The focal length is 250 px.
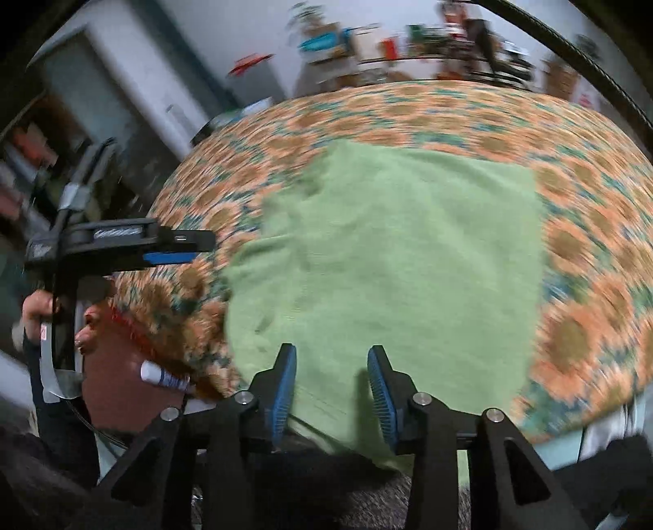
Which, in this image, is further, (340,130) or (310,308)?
(340,130)

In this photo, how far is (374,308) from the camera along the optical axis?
172mm

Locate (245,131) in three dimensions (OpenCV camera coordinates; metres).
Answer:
(-0.192, -0.356, 0.489)

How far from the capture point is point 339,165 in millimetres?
256

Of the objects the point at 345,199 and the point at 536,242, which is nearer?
the point at 536,242

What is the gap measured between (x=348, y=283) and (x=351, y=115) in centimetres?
31.1

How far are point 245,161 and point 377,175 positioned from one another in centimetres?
26.9

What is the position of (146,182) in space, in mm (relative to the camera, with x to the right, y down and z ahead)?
(-1763, -969, 1820)

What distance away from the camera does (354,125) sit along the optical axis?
31.9 centimetres

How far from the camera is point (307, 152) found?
322mm

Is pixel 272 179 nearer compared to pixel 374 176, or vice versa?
pixel 374 176

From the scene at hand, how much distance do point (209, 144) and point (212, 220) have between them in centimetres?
39.2

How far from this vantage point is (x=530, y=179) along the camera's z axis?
6.93 inches

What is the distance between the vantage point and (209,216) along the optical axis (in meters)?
0.339

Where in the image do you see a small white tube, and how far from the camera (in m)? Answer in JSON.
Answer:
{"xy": [162, 375], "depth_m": 0.668}

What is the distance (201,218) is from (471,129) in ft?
1.360

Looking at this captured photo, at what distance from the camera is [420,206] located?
0.201m

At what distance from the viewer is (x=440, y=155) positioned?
22.4 centimetres

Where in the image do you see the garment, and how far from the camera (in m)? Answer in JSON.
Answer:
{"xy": [387, 253], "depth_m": 0.187}
